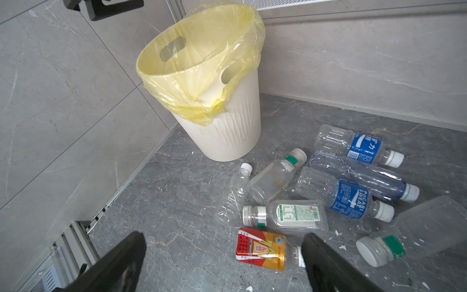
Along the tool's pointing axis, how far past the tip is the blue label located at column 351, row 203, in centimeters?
16.4 centimeters

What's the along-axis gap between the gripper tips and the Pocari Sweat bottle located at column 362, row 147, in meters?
0.250 meters

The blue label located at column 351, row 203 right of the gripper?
Yes

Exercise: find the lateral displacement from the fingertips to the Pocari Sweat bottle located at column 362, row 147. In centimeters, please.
Right by 30.6 centimeters

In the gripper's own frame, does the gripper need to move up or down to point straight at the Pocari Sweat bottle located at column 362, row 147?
Down

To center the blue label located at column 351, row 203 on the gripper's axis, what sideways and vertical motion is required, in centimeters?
Right by 24.2 centimeters, down by 14.0 centimeters

